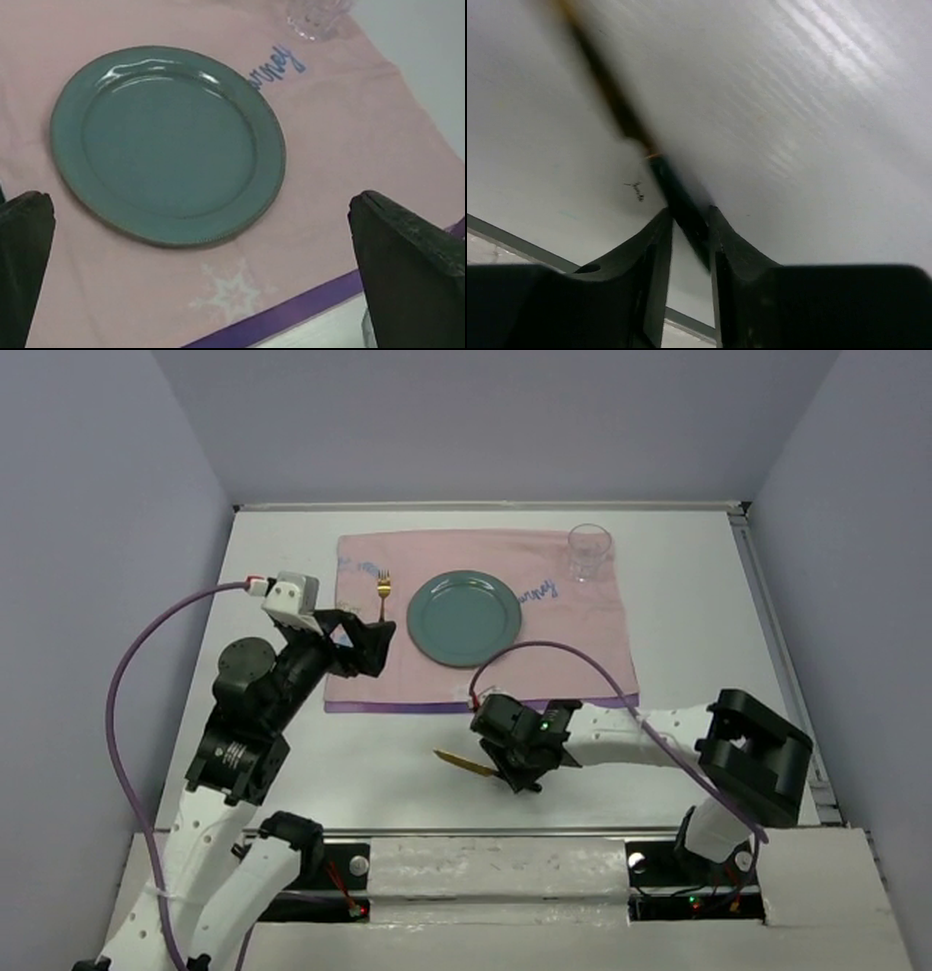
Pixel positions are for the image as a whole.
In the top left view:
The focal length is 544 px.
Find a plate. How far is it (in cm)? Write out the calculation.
Pixel: (168, 142)
Edges: (59, 95), (275, 196)
Size in pixels = √((275 − 59)² + (196 − 95)²) = 238 px
Real size ≈ 22.0 cm
Depth = focal length × real size / size in pixels = 544 × 22.0 / 238 = 50.3 cm
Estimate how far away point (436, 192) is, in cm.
57.4
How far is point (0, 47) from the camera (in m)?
0.527
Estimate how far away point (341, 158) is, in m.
0.564
